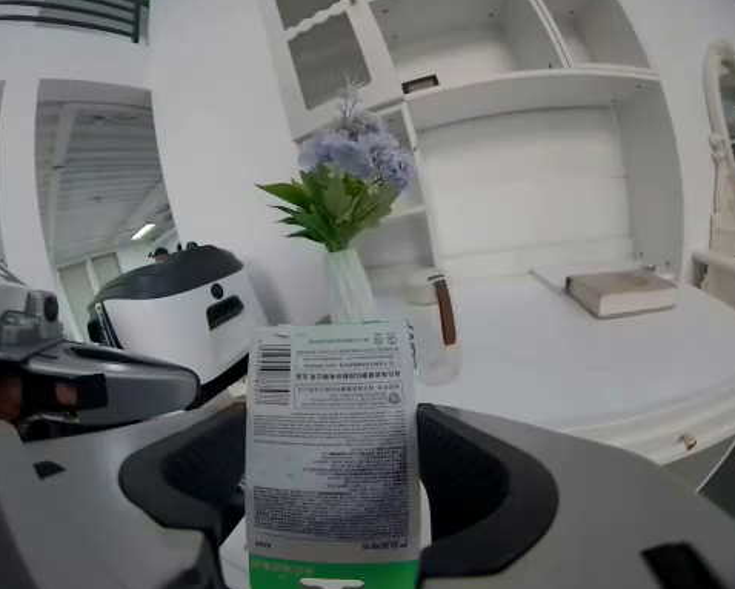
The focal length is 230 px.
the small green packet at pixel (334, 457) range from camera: 72 mm
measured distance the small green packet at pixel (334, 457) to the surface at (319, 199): 265 mm
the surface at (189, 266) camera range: 582 mm
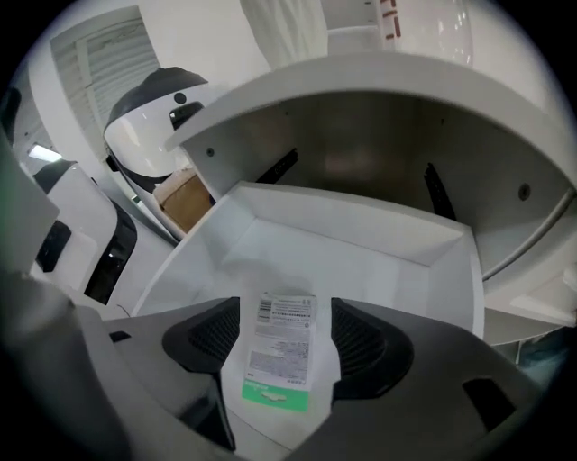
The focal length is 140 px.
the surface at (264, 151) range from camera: 278 mm
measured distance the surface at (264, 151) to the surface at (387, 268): 318 mm
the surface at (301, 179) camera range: 435 mm
